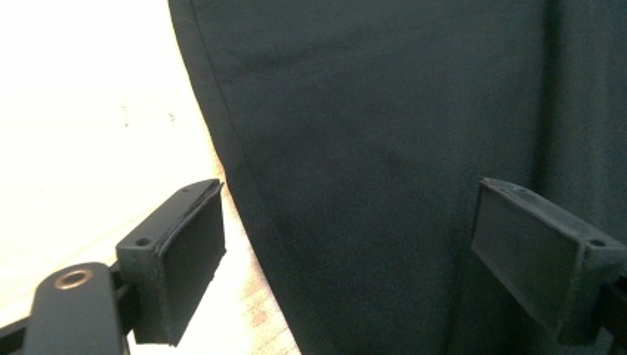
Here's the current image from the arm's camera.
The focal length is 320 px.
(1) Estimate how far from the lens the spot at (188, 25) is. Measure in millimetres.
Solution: 184
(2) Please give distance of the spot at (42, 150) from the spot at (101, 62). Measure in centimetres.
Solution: 6.0
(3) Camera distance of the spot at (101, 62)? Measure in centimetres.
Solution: 18.1
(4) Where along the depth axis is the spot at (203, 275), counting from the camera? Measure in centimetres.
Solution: 8.5
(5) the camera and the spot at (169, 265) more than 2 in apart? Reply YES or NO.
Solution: YES.
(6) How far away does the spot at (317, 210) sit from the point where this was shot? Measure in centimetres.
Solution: 13.5
